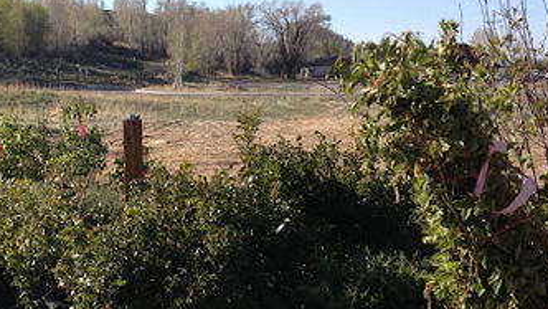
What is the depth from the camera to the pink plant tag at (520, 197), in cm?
233.6
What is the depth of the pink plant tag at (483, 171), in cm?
237.3
